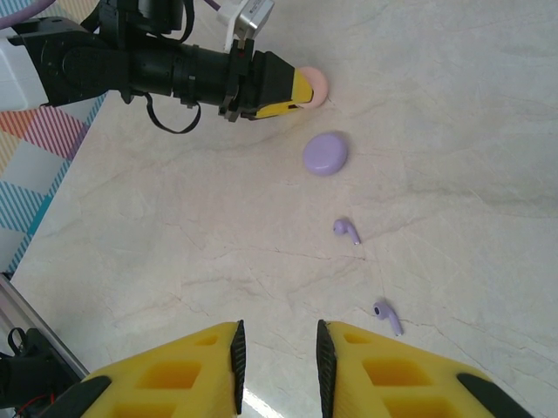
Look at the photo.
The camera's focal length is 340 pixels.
In the actual world, point (95, 108) is how far from point (158, 50), in mm? About 515 mm
Given point (158, 50) and point (95, 108), return the one closer to the camera. Point (158, 50)
in the picture how much farther away point (299, 65) is than point (533, 380)
Give it in mm. About 216 mm
Of the two, point (173, 218) and point (330, 270), which one is farther back? Point (173, 218)
